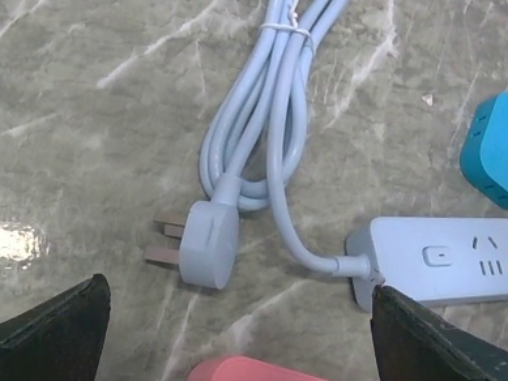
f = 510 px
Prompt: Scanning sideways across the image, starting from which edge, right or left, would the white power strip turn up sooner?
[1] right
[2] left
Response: 1

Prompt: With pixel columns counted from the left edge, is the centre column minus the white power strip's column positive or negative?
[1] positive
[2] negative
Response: 2

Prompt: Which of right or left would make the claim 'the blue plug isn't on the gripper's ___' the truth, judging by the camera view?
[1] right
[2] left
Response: 2

